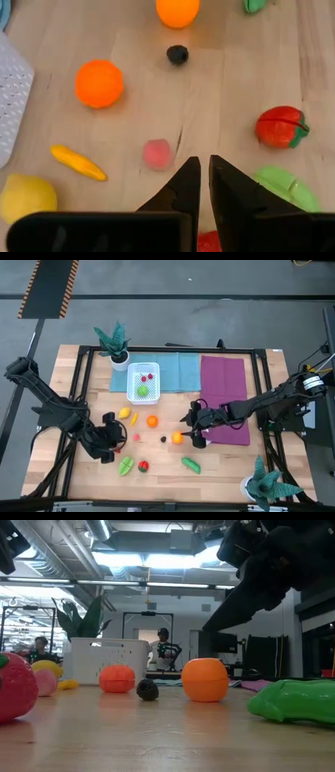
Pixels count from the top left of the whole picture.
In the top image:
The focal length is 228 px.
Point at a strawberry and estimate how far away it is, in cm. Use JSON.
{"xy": [281, 127], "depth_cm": 21.7}
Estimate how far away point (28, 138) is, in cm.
24.6
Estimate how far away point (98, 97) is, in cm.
23.5
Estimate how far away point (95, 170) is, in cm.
22.9
